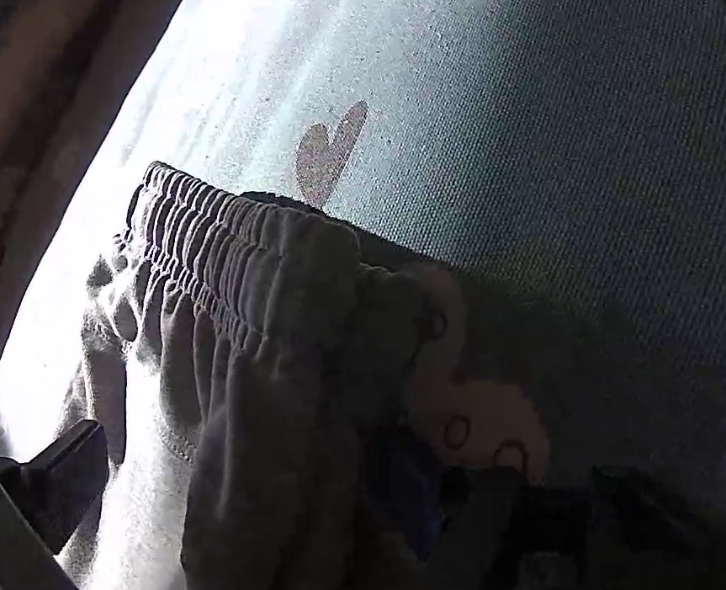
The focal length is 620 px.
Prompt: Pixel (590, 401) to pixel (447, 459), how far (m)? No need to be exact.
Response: ~0.03 m

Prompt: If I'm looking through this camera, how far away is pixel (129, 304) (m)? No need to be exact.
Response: Close to 0.20 m.

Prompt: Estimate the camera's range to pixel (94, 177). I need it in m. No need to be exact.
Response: About 0.49 m from the camera.

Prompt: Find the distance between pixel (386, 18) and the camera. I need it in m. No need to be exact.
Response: Maybe 0.22 m.

